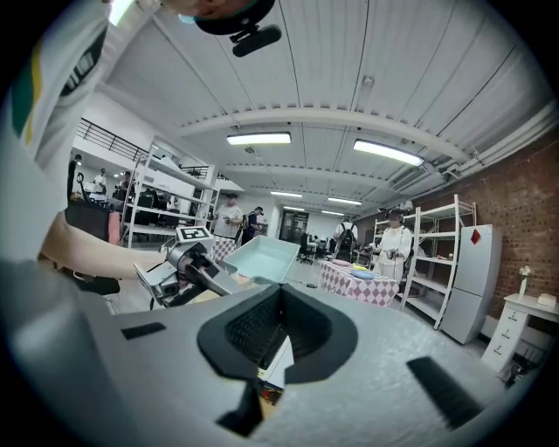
what's the real distance the surface at 383,202 to the surface at 379,153 3.35m
how far away is the surface at 238,115 from the surface at 368,189 4.09m
Order the surface at 368,189 and the surface at 189,123 by distance to the camera: which is closest? the surface at 189,123
Looking at this photo, what's the depth of the surface at 379,153? 1.62m
which is nearer, the surface at 251,122 or the surface at 261,149 the surface at 251,122
Is the surface at 238,115 nearer to the point the photo was taken from than the surface at 383,202? (Y/N) Y
How far are the surface at 261,149 and the surface at 189,123 from each other? 1.74m
